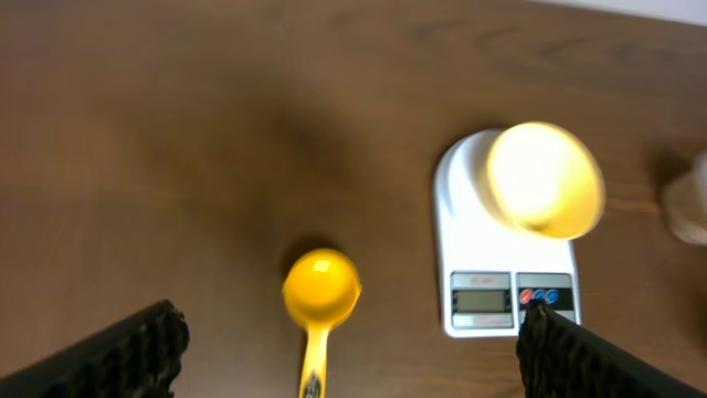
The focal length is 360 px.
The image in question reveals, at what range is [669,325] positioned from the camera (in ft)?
1.347

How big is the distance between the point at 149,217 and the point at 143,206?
1.3 cm

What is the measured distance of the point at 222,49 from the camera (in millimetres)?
412

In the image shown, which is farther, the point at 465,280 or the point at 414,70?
the point at 414,70

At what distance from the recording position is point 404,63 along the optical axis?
18.03 inches

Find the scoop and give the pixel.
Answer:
[322,294]

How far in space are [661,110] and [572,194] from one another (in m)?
0.305

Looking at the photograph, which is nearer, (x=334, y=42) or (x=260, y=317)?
(x=260, y=317)

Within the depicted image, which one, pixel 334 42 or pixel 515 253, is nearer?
pixel 515 253

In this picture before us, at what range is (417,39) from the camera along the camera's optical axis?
476 mm

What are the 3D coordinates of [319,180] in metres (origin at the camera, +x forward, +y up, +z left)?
(0.383, 0.020, 0.039)

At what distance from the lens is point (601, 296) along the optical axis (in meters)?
0.405

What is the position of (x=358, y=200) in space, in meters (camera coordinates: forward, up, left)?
(0.384, -0.001, -0.002)

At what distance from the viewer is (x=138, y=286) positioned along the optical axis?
0.316 m

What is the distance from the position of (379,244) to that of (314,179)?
0.097 m

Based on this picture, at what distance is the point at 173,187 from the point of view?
0.350 metres

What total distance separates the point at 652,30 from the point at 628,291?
453 millimetres

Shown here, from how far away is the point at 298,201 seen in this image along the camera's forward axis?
1.217 ft

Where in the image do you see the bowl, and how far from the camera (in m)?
[544, 181], 0.386 m
